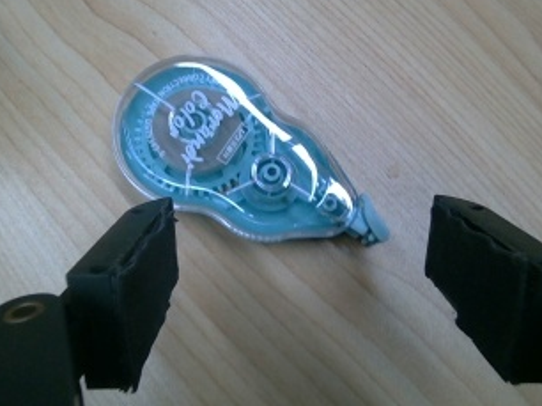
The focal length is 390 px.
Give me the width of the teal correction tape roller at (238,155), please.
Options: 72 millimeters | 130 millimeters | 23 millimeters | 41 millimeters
41 millimeters
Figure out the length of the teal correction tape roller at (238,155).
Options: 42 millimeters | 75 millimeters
75 millimeters
